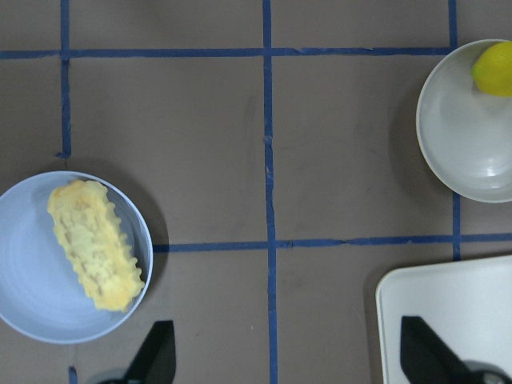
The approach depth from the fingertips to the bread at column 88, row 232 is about 246 mm.
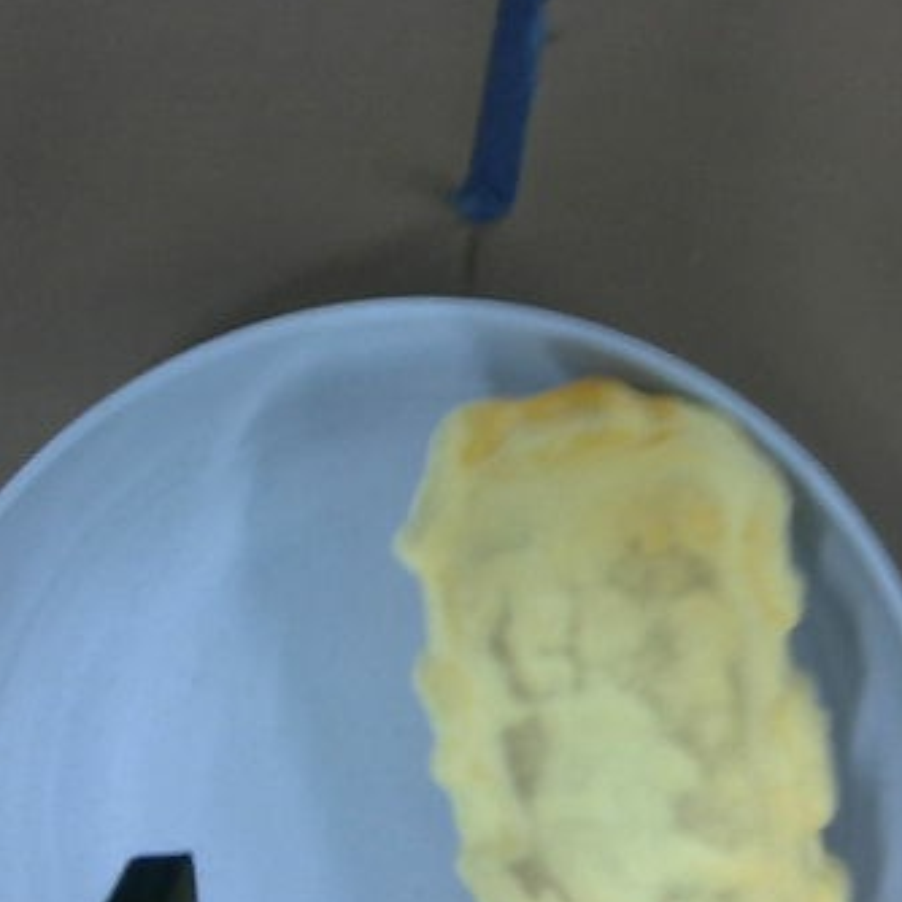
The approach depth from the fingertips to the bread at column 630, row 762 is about 45 mm.
